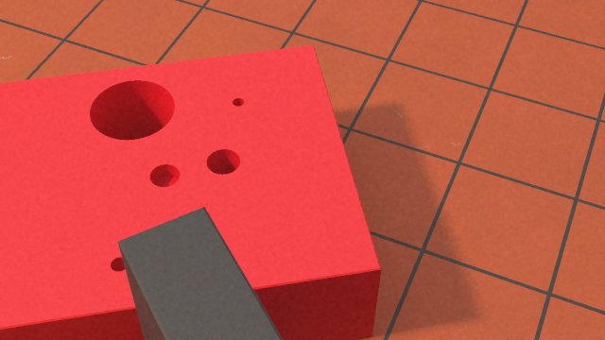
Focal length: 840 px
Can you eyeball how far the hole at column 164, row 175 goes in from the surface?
around 0.3 in
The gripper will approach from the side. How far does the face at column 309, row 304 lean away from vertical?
around 0°
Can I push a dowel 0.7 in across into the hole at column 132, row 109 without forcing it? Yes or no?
yes
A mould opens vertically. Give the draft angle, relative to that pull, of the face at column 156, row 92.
around 0°
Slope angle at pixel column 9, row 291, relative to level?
around 0°
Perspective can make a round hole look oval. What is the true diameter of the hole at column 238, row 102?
around 0.2 in
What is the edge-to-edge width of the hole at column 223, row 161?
around 0.5 in
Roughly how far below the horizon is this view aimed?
around 49°
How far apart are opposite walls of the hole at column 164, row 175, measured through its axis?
around 0.4 in
